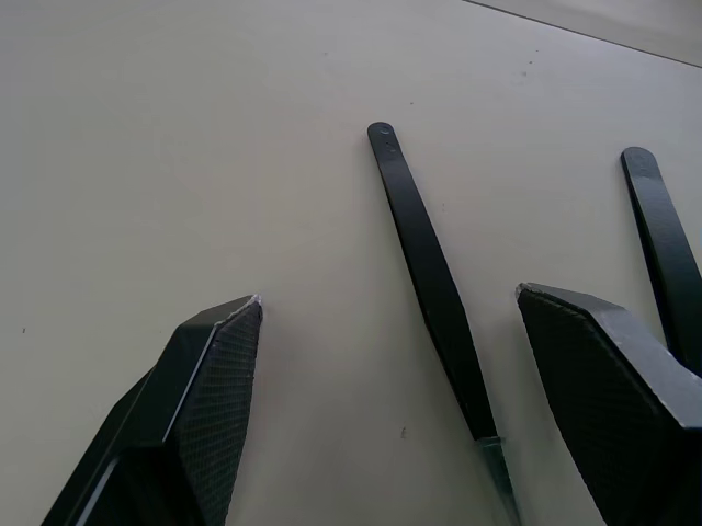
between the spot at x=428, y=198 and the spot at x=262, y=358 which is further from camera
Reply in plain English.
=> That would be the spot at x=428, y=198.
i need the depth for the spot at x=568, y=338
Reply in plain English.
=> It's 3.2 inches away.
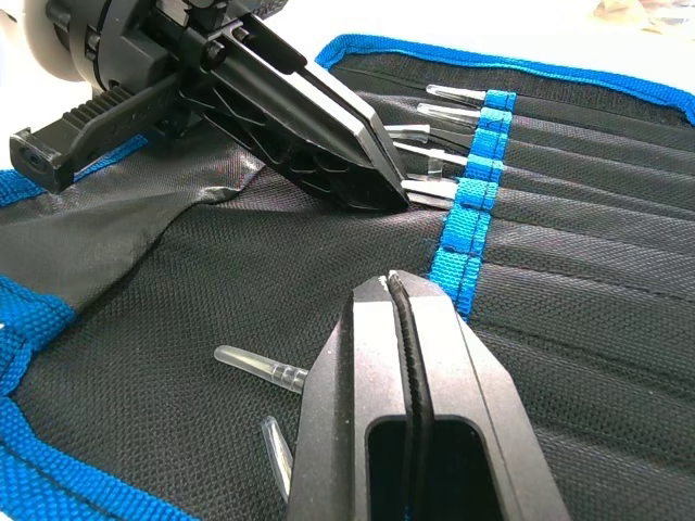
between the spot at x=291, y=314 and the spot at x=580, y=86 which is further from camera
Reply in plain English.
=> That would be the spot at x=580, y=86.
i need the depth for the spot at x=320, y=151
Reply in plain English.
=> It's 5.1 inches away.
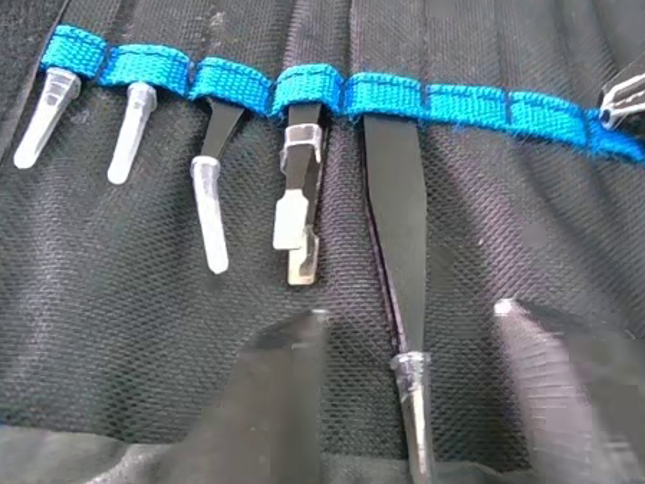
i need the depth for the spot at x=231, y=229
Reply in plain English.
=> It's 4.5 inches away.
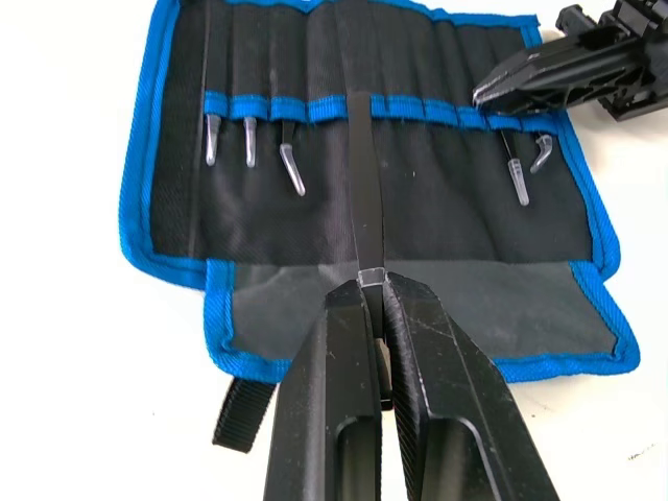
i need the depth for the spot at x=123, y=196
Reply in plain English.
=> It's 6.1 inches away.
